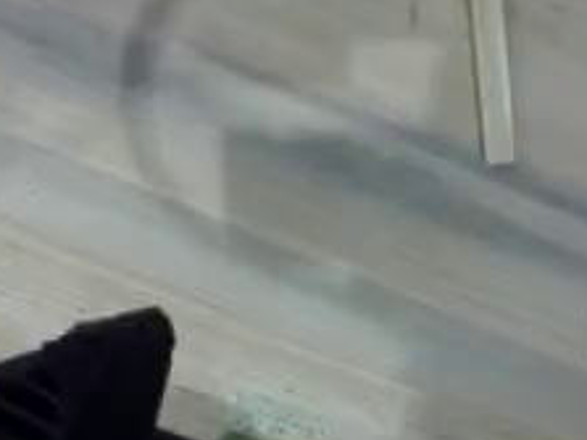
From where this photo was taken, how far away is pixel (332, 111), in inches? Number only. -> 14
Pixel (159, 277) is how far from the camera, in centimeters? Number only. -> 38
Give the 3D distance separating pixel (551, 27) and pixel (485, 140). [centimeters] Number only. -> 5
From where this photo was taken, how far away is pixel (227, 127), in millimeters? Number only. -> 360
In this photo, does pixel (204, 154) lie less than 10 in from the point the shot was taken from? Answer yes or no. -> no
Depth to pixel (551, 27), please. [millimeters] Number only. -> 340
